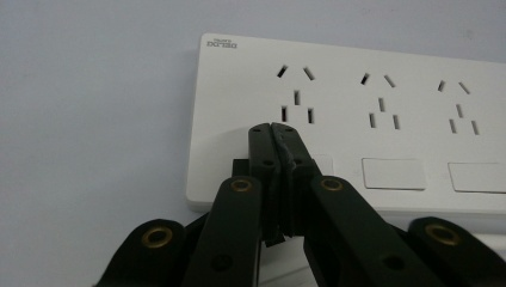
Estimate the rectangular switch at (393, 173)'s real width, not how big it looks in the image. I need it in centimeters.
I'd estimate 1.4 centimeters.
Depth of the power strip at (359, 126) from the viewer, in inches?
4.9 inches.
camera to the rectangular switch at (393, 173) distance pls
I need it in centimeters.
11.8 centimeters.
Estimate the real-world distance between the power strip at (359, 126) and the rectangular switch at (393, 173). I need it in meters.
Straight line: 0.026 meters.
